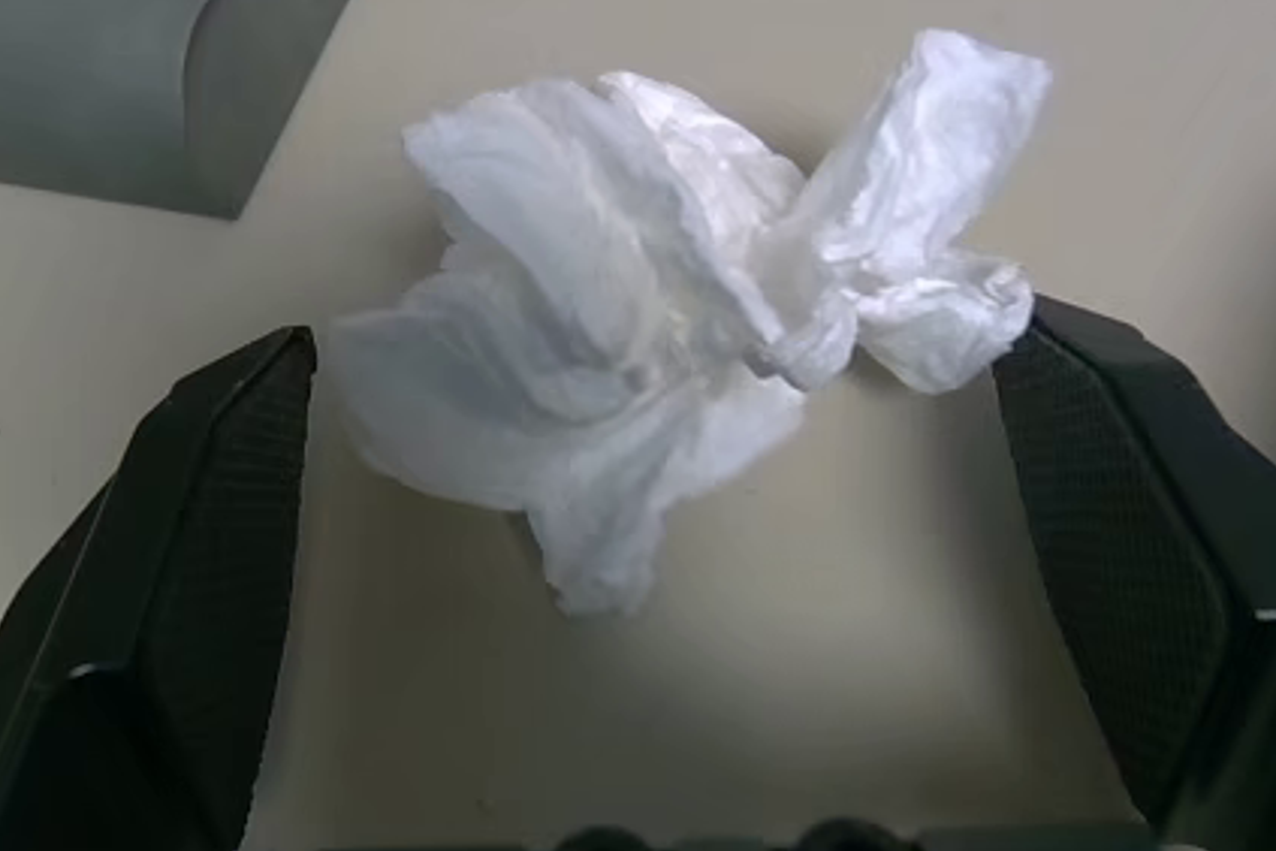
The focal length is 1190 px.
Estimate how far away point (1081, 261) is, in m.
0.15
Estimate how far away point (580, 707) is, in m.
0.12
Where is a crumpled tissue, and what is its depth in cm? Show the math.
Position in the image: (680, 312)
Edges: (337, 377), (1031, 286)
Apparent span = √((1031 - 337)² + (377 - 286)²) = 700 px
Real span ≈ 6.8 cm
Distance from the camera = focal length × real span / apparent span = 1190 × 6.8 / 700 = 11.6 cm
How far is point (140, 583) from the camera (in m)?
0.08
